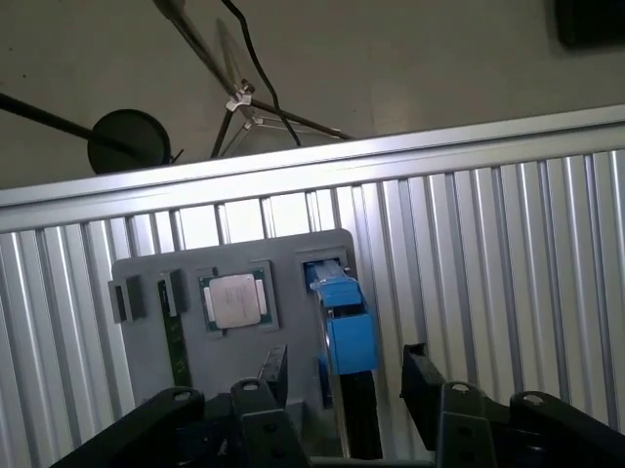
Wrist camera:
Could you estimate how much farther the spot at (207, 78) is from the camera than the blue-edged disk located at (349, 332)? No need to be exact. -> 0.95 meters
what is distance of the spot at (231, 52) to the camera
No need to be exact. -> 1.12 meters
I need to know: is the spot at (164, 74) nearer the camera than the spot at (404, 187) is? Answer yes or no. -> no
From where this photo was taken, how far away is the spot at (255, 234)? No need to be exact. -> 0.33 meters
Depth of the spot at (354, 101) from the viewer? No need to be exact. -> 1.13 meters
